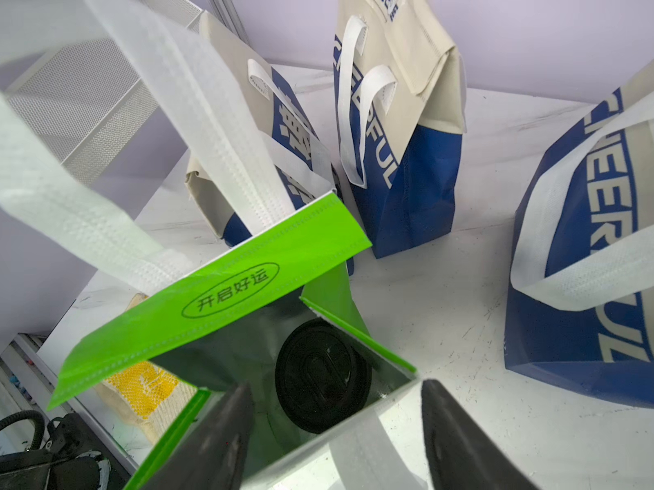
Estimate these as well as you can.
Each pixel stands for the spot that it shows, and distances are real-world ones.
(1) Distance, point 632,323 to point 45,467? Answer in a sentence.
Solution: The vector from point 632,323 to point 45,467 has a length of 521 millimeters.
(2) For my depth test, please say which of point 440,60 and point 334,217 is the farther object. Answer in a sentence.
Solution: In terms of distance to the camera, between point 440,60 and point 334,217 the larger belongs to point 440,60.
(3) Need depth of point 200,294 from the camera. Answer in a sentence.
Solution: From the lens, point 200,294 is about 111 millimeters away.
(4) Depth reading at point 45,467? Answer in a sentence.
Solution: Relative to the camera, point 45,467 sits at a depth of 299 millimeters.
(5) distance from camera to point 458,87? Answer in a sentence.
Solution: The distance from the camera to point 458,87 is 178 millimeters.
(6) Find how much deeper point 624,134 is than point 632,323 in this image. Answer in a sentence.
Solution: Taking point 632,323 as the reference, point 624,134 is farther away by 36 millimeters.
